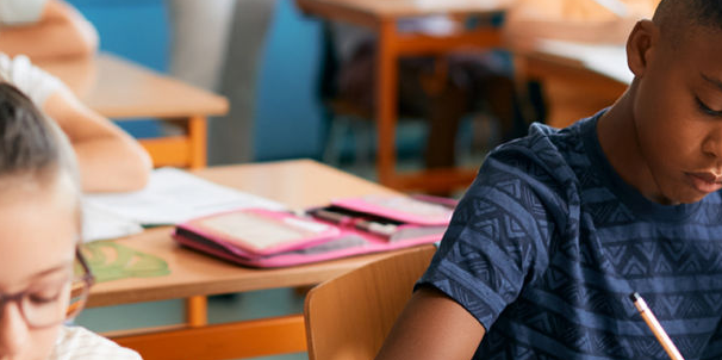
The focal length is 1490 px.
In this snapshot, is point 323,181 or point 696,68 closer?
point 696,68

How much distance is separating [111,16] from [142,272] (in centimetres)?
347

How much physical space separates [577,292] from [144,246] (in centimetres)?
74

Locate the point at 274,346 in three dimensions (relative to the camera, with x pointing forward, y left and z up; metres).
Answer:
(2.00, 0.11, -0.22)

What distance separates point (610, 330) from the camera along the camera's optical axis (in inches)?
55.5

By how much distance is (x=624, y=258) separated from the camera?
1.42 metres

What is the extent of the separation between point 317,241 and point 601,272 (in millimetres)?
574

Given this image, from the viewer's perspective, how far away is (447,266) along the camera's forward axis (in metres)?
1.32

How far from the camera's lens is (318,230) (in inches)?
76.3

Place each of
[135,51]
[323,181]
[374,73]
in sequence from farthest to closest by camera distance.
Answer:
1. [135,51]
2. [374,73]
3. [323,181]

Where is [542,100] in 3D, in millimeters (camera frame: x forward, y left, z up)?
(3761, -461, 201)

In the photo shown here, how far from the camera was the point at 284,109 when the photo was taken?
555cm

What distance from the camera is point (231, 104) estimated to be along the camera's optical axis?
14.8 feet

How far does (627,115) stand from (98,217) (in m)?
0.87

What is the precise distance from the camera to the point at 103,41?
5.19 meters

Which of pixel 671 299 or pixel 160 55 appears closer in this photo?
pixel 671 299

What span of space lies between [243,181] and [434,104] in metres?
2.07

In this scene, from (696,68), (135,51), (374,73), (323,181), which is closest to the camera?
(696,68)

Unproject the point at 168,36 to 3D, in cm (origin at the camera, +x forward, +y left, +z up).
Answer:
(509, 65, 49)

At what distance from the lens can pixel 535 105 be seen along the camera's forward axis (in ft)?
12.4

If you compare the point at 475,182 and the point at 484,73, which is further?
the point at 484,73

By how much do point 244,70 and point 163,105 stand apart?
185 centimetres

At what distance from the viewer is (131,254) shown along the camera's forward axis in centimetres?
190
